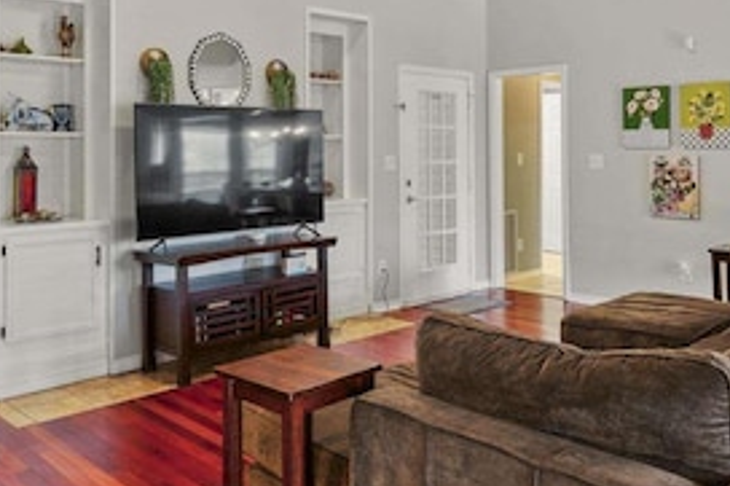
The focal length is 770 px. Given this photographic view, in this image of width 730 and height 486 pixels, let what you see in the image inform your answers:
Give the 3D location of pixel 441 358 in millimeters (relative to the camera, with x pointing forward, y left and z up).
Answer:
(1918, -188, -267)

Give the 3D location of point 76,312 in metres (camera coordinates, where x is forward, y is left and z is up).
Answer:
(4.61, 1.66, -0.37)

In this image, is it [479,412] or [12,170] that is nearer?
[479,412]

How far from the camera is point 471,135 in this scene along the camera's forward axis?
22.9 feet

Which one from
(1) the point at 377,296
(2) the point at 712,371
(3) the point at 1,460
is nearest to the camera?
(2) the point at 712,371

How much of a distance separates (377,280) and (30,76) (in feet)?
9.89

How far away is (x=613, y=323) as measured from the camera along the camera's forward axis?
369cm

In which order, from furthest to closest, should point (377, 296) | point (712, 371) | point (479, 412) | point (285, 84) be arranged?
point (377, 296)
point (285, 84)
point (479, 412)
point (712, 371)

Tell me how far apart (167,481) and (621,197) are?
14.1 feet

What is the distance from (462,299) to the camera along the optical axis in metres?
6.85

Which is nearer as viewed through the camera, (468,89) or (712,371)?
(712,371)

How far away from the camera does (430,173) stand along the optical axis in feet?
21.9

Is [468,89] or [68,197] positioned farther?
[468,89]

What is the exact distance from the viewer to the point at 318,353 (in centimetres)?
233

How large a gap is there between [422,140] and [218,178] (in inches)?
87.8

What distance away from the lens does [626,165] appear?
20.2ft

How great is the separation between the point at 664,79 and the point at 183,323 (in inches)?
158

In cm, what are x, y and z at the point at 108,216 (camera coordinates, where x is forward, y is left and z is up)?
(470, 154, 19)

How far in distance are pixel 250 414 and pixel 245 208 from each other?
2646 millimetres

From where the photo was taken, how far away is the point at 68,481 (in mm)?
3404

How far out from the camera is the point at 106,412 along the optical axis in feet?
13.8

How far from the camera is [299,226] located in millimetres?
5637

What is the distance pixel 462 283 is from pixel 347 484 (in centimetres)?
499
